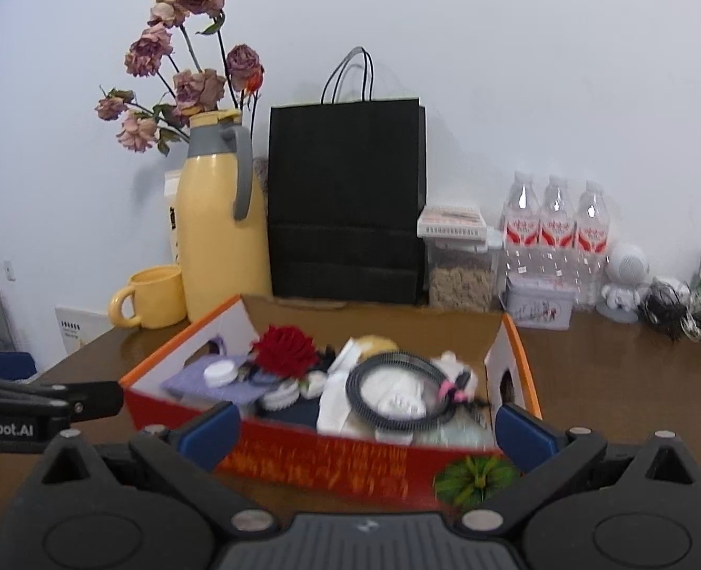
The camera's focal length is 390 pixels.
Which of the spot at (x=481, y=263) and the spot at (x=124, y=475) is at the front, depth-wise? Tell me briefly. Closer: the spot at (x=124, y=475)
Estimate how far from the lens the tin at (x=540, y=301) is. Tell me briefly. About 54.0 centimeters.
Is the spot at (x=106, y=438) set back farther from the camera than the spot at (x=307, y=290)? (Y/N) N
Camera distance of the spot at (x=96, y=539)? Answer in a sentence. The depth is 4.1 centimeters.
